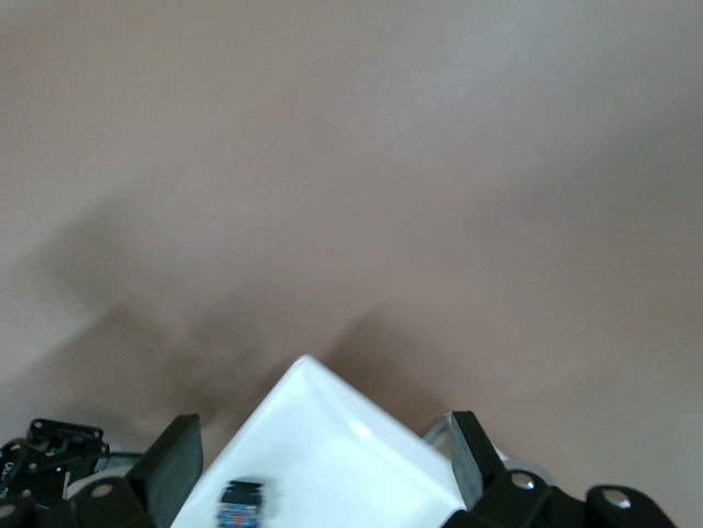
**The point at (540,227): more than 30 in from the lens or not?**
nope

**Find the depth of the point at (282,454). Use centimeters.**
38.0

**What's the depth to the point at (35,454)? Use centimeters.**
34.1

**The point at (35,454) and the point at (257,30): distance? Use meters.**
0.408

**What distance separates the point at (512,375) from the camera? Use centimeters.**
44.3

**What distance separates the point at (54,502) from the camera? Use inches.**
13.1

